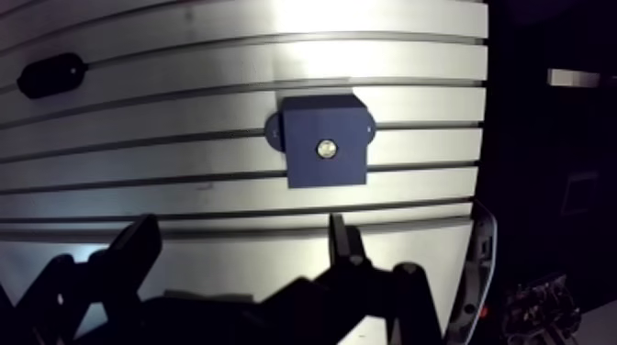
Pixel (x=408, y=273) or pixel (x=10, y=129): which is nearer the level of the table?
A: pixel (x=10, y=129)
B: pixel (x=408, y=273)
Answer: A
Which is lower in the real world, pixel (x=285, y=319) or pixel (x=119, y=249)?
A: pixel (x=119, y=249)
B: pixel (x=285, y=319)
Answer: A
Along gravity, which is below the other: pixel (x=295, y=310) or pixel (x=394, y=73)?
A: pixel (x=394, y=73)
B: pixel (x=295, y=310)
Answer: A
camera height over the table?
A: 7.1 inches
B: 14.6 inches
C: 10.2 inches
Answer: B
